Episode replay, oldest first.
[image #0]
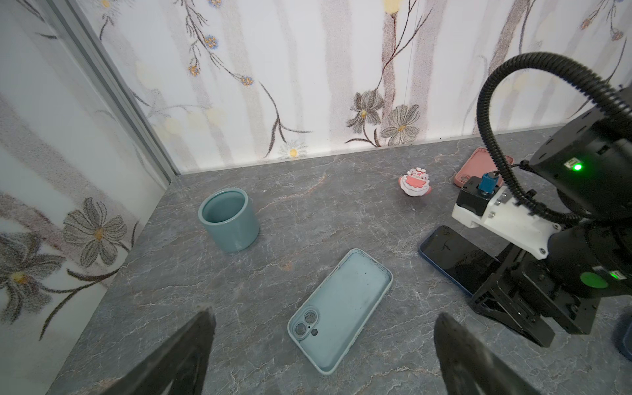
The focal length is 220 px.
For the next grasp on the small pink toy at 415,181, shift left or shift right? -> Right.
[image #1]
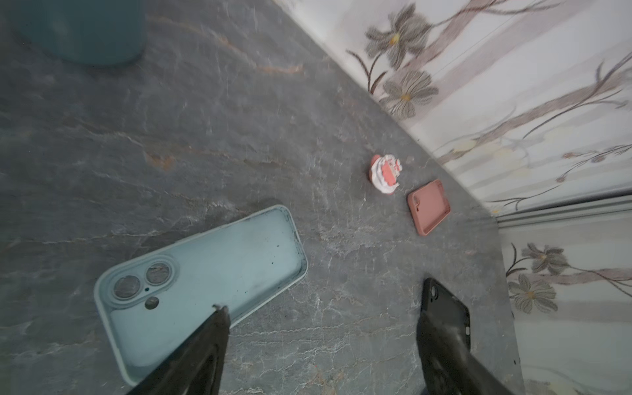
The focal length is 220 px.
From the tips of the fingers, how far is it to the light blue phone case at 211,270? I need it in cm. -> Roughly 13.0 centimetres.
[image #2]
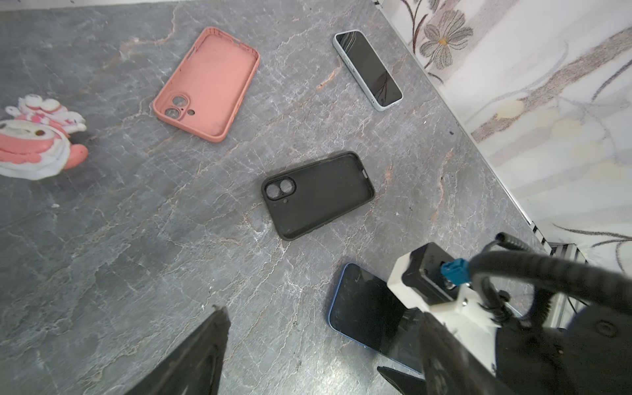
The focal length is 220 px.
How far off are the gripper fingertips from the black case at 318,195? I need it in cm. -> Roughly 19.7 centimetres.
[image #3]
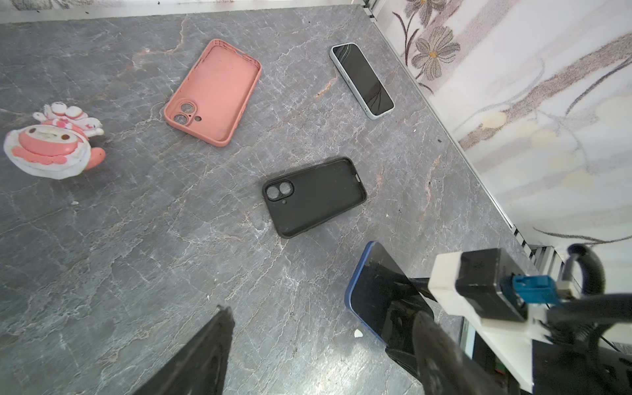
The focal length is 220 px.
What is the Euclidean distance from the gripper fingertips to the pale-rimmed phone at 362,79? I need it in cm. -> Roughly 41.9 centimetres.
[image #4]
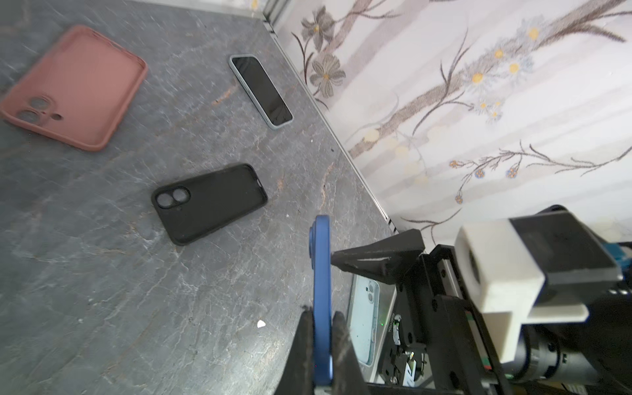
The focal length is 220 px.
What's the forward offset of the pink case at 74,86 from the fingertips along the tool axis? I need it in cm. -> Roughly 21.9 centimetres.
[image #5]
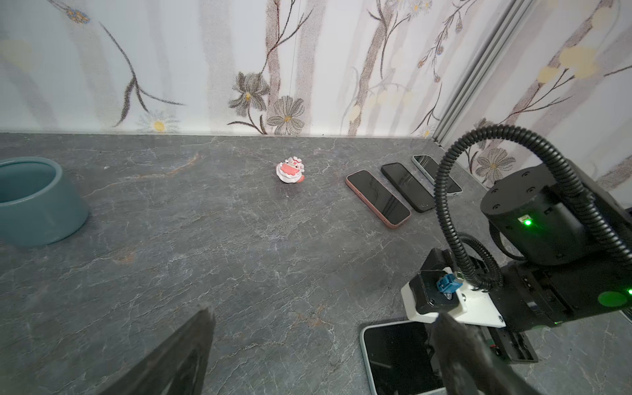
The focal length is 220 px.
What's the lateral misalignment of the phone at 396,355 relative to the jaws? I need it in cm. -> Right by 9.6 centimetres.
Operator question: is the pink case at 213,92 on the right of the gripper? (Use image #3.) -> No.
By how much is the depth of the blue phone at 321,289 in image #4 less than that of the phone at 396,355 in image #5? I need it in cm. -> 19.0 centimetres.
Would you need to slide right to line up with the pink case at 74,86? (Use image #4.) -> No.
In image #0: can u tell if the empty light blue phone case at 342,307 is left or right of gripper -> Right.
